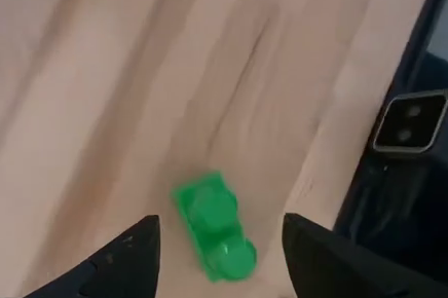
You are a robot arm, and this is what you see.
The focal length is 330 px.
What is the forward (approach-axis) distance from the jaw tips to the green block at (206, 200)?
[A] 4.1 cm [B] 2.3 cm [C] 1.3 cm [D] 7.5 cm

D

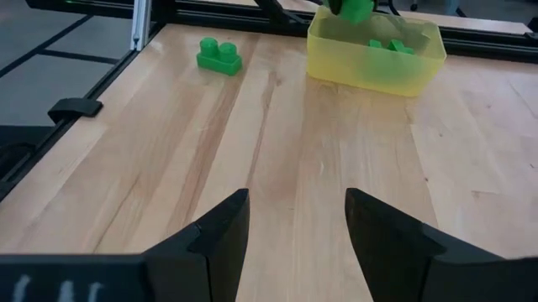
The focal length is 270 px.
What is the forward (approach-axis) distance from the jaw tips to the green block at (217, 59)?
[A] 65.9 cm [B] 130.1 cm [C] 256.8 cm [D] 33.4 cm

D

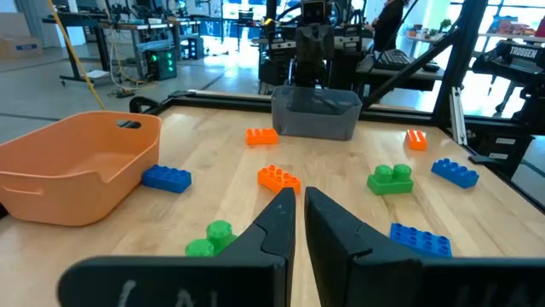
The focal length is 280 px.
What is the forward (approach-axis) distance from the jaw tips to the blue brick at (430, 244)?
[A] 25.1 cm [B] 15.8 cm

B

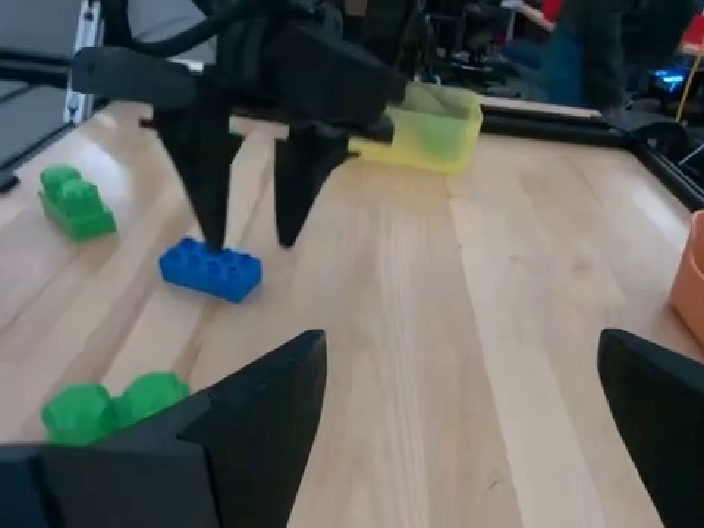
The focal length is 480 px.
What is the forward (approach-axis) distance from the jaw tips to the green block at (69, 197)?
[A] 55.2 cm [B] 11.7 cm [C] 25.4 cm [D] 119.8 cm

C

